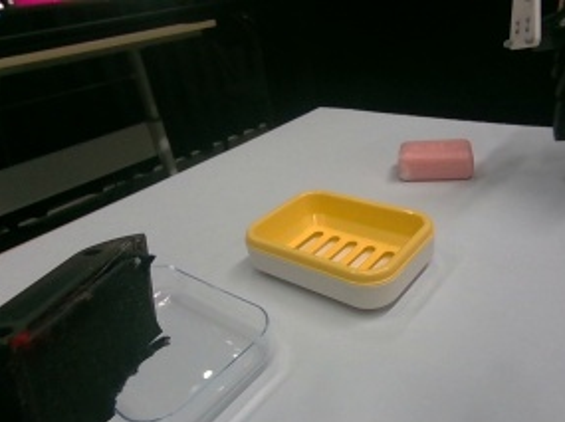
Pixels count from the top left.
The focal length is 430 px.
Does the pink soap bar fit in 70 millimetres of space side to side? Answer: Yes
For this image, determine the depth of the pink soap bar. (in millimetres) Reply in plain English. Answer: Roughly 443 millimetres.
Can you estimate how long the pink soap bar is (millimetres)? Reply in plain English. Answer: 74 millimetres, roughly.
